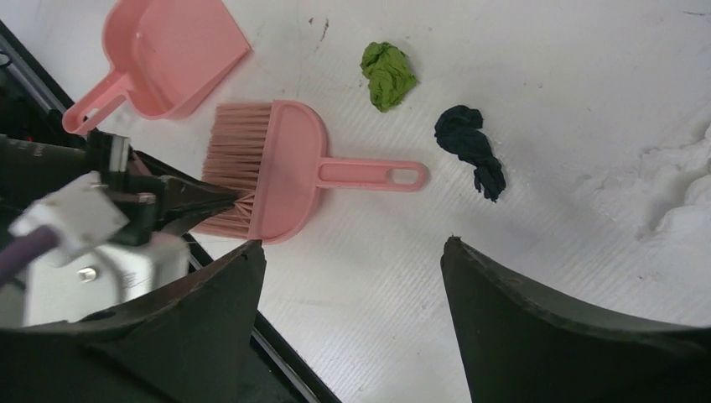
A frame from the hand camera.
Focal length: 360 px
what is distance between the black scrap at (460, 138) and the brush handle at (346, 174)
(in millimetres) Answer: 89 millimetres
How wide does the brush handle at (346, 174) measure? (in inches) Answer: 0.9 inches
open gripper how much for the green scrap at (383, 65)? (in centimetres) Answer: 2.9 centimetres
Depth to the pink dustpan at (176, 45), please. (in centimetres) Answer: 36.0 centimetres
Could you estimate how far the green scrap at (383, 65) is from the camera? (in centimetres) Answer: 24.9 centimetres
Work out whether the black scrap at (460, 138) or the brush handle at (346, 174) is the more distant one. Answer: the brush handle
